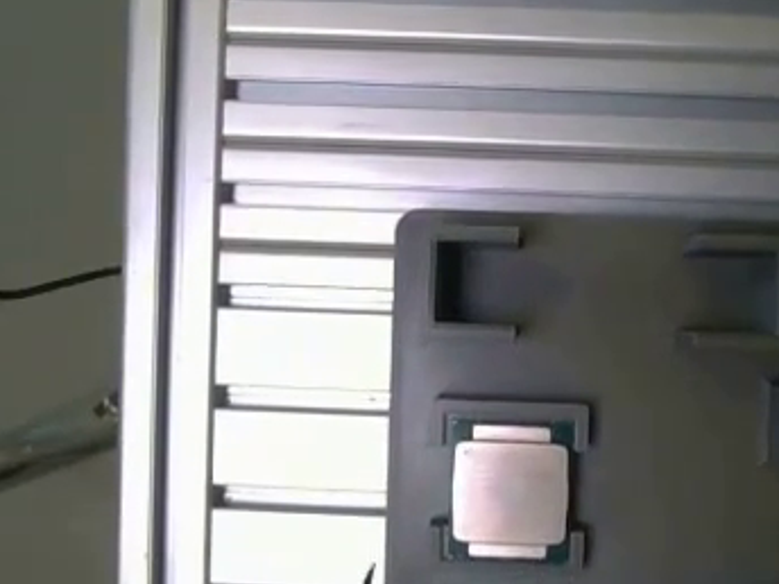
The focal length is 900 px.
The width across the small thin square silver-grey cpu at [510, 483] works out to 41 millimetres.
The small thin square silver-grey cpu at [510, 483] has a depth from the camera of 327 millimetres.
